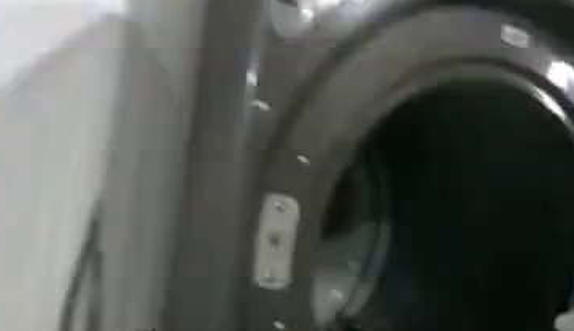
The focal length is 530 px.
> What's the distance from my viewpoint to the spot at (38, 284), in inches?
roughly 44.5 in
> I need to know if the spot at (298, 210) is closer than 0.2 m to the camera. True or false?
false
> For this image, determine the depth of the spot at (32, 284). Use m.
roughly 1.126 m
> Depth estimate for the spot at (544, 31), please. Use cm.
roughly 60.0 cm
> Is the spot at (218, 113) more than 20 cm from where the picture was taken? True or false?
true
